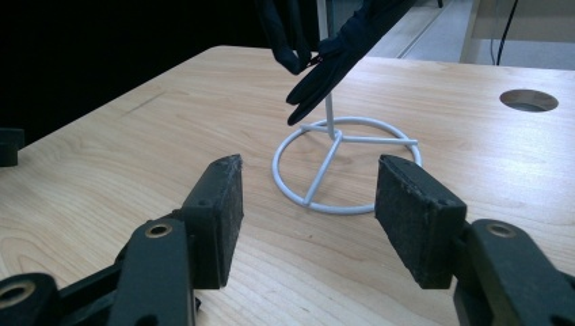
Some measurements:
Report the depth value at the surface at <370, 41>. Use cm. I'd estimate 16.1 cm.
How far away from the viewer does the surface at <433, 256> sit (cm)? 7.2 cm or so.
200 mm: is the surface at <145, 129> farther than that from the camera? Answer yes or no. yes
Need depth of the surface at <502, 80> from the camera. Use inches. I'd say 13.7 in.
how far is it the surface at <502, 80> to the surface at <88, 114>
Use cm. Straight line: 57.7 cm.
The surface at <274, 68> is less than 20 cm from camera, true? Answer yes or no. no
